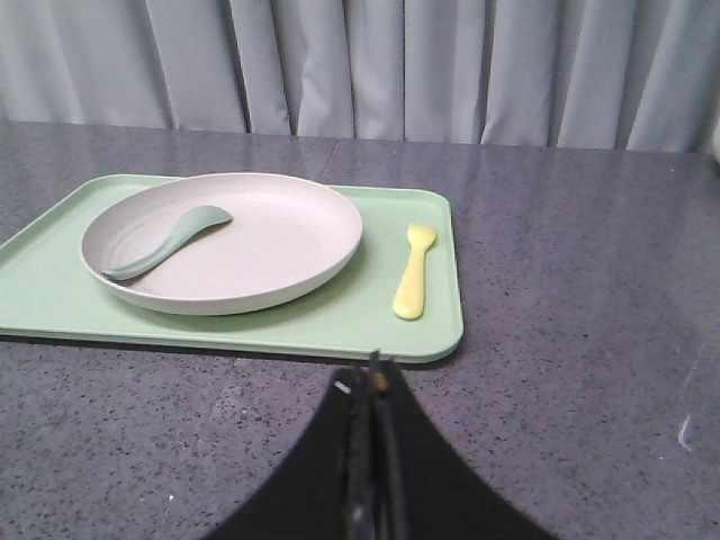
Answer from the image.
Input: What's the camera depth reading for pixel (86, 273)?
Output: Close to 44.7 cm.
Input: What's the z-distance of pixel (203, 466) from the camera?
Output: I'd estimate 29.2 cm.
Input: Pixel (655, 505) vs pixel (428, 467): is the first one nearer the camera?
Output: Nope
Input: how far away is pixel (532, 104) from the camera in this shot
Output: About 72.1 cm from the camera.
